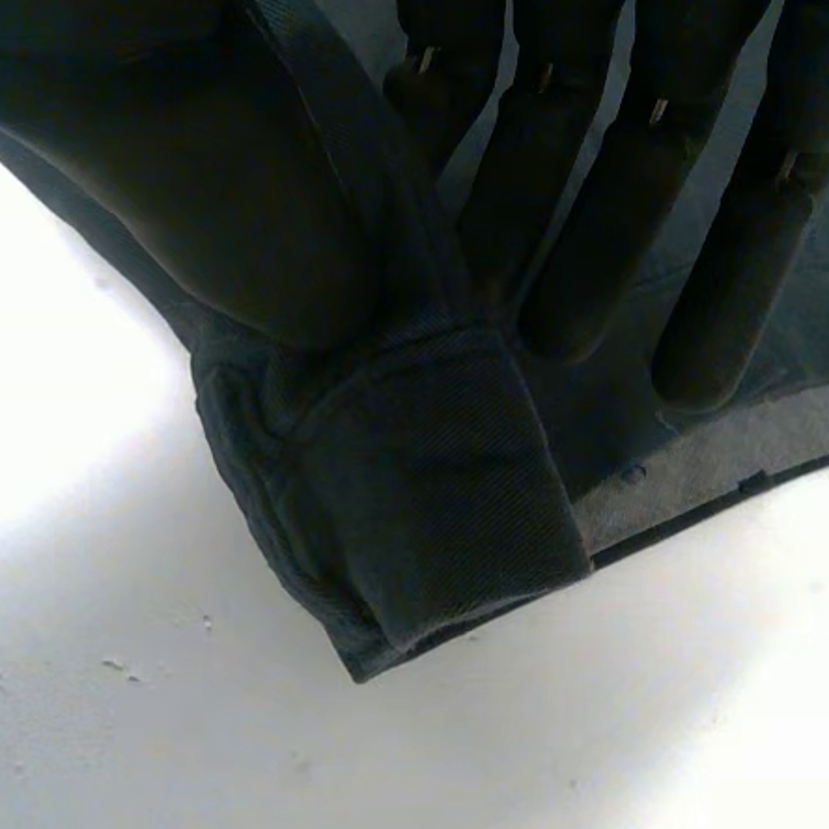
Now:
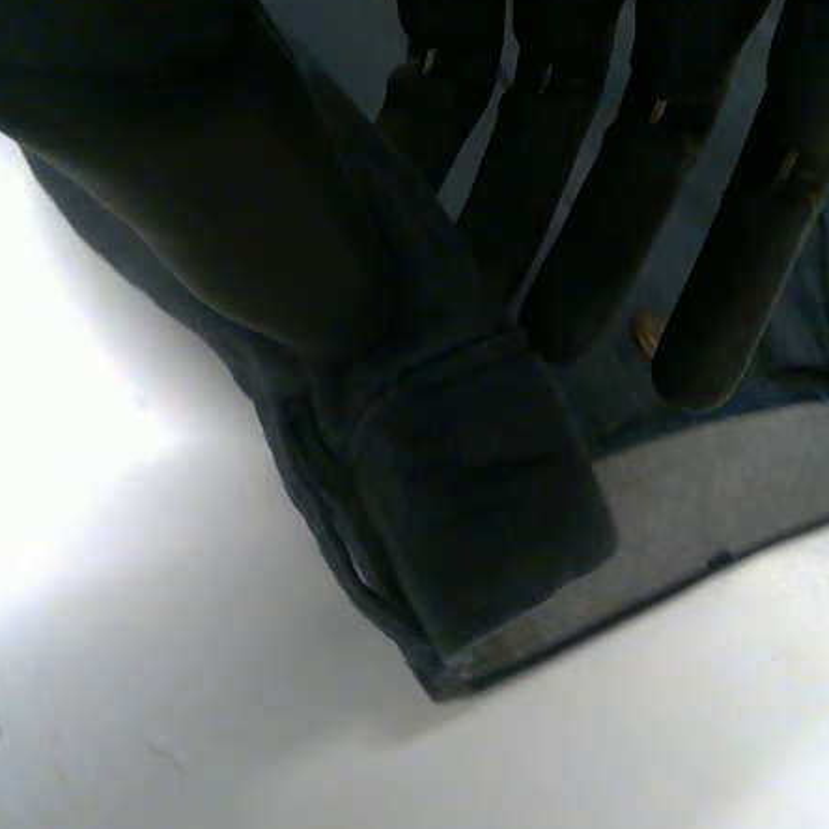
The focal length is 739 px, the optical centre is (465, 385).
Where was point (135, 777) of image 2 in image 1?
[83, 690]
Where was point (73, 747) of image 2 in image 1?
[16, 657]
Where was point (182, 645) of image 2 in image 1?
[137, 552]
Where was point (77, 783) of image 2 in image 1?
[20, 693]
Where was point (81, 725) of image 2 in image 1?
[24, 633]
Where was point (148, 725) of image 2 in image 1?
[98, 636]
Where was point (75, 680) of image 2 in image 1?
[19, 586]
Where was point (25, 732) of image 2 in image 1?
out of view
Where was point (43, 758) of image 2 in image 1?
out of view
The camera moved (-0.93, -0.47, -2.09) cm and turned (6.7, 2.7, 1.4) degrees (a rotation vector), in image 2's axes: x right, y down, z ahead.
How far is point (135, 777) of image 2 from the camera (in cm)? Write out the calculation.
In image 1: (83, 690)
Lens distortion: small
With the camera's turn undone = (83, 690) rotated by (-6.7, -2.7, -1.4) degrees = (22, 818)
Shift in x = 22 - 135 = -113 px
Pixels from centre = 22 - 465 = -443 px
Depth = (focal length * move right - pixels from centre * move ahead) / shift = (739 * (-0.93) - (-443) * (-2.09)) / (-113) = (-687.27 - 925.87) / (-113) = -1613.14 / (-113) = 14.3 cm
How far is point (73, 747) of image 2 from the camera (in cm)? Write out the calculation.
In image 1: (16, 657)
Lens distortion: small
With the camera's turn undone = (16, 657) rotated by (-6.7, -2.7, -1.4) degrees = (-51, 783)
Shift in x = -51 - 73 = -124 px
Pixels from centre = -51 - 465 = -516 px
Depth = (focal length * move right - pixels from centre * move ahead) / shift = (739 * (-0.93) - (-516) * (-2.09)) / (-124) = (-687.27 - 1078.44) / (-124) = -1765.71 / (-124) = 14.2 cm
